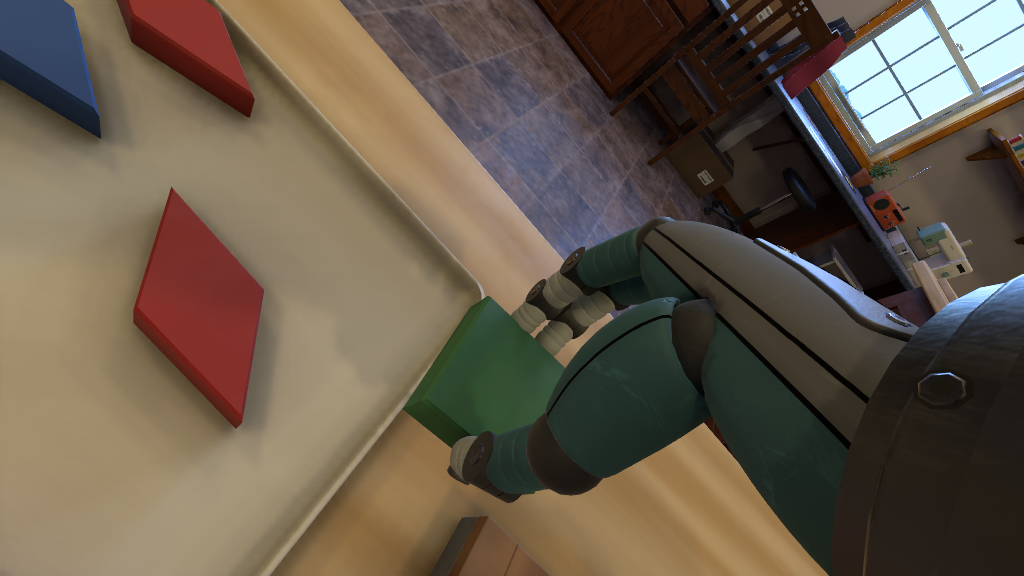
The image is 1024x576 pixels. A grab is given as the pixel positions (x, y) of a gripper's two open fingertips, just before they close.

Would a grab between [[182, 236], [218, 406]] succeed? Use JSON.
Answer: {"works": false, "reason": "too_narrow"}

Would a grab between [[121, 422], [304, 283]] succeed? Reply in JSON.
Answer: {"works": true}

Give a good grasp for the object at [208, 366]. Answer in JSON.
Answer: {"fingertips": [[109, 358], [270, 275]]}

